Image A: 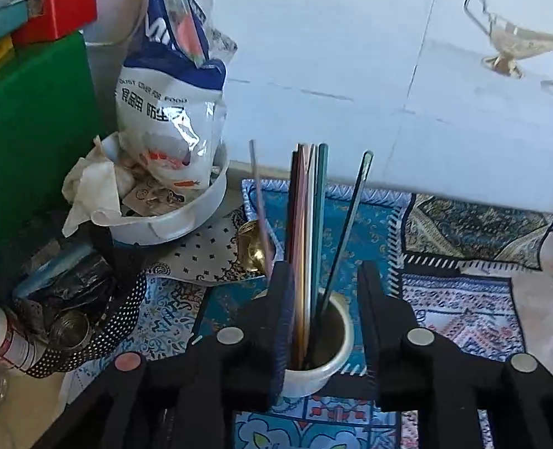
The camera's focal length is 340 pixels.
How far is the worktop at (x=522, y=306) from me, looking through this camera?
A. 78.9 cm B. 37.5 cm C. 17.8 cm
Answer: B. 37.5 cm
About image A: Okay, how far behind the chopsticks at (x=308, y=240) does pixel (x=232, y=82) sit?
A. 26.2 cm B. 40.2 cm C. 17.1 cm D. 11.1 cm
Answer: D. 11.1 cm
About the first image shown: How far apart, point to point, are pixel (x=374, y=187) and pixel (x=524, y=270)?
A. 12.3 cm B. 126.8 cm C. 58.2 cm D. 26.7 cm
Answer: D. 26.7 cm
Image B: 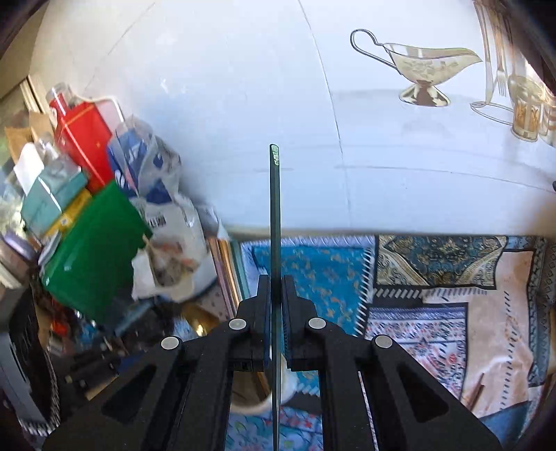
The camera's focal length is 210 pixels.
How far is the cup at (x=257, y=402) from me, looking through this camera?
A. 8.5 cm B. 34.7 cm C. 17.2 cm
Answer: C. 17.2 cm
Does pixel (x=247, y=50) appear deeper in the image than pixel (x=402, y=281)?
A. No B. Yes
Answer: A. No
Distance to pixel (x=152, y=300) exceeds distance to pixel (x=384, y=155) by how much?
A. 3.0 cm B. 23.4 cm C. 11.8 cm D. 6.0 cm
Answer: C. 11.8 cm
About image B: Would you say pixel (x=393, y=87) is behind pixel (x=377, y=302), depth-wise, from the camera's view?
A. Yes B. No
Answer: B. No
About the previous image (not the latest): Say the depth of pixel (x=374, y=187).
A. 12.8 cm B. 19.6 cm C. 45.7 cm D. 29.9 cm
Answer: C. 45.7 cm
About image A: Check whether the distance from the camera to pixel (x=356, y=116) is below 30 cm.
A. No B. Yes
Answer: A. No
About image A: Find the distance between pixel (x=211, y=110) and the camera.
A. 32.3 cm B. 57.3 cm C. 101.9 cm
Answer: A. 32.3 cm
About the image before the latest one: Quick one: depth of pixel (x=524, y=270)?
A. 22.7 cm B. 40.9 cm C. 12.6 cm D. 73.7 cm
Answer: B. 40.9 cm
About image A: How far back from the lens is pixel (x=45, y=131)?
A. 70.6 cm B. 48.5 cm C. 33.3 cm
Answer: C. 33.3 cm
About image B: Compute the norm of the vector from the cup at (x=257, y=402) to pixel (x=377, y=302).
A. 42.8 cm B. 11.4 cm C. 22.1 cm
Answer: C. 22.1 cm
